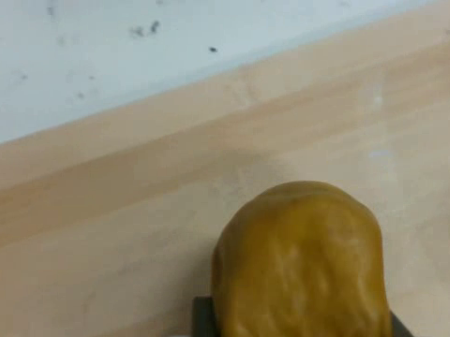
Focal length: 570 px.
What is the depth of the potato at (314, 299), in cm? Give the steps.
Actual size ≈ 4.4 cm
Edges: (214, 309), (385, 292)
Apparent size = sqrt((385 - 214)^2 + (309 - 292)^2) = 172 px
Distance = focal length * actual size / apparent size = 570 * 4.4 / 172 = 14.6 cm
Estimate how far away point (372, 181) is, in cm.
24.1
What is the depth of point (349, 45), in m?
0.260
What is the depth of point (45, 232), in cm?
23.6
